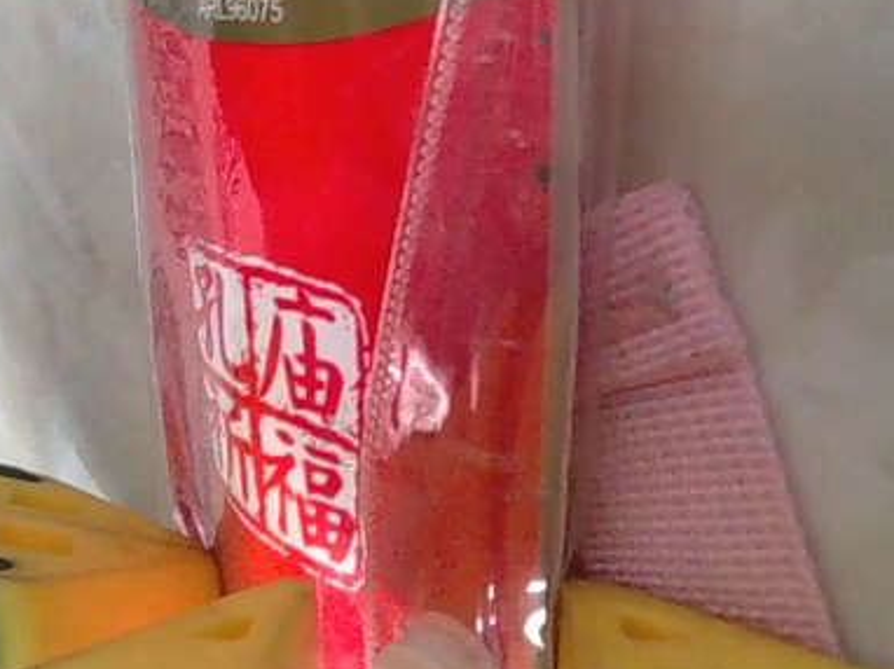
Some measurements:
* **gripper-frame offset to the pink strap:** Right 2.2 centimeters, then up 2.5 centimeters, then back 0.2 centimeters.
